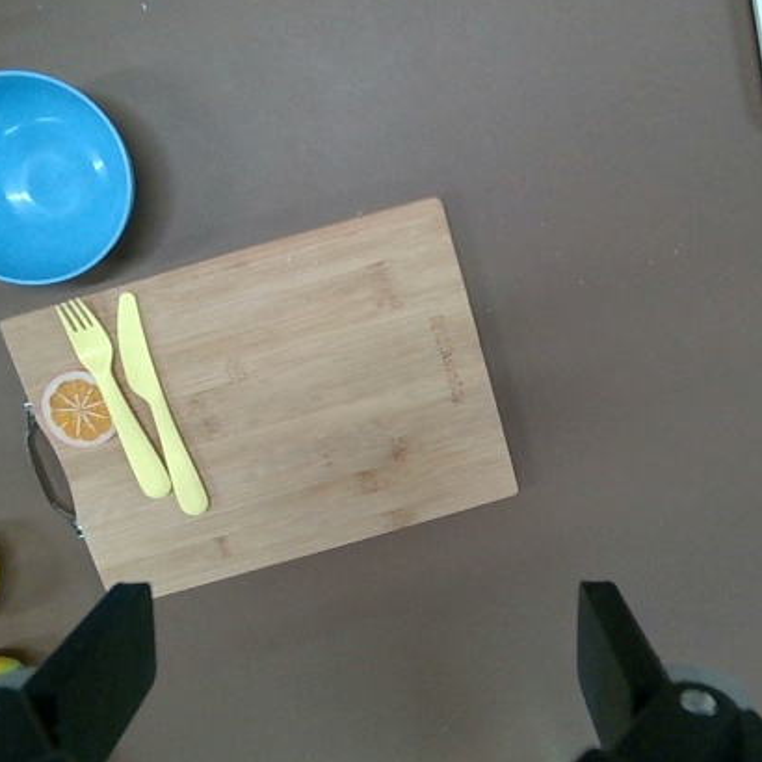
(1) How much should the hand move in the plane perpendicular to the gripper's axis to point right at the rectangular wooden cutting board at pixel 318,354?
Solution: 6.0 centimetres to the left, 0.9 centimetres up
(2) How far sideways must you move the gripper to be aligned with the orange at pixel 75,409?
Solution: 23.8 centimetres to the left
(3) How far back from the lens is the rectangular wooden cutting board?
Solution: 53.4 centimetres
(4) how far ahead of the gripper tips is the orange at pixel 75,409 along its axis
Solution: 36.0 centimetres
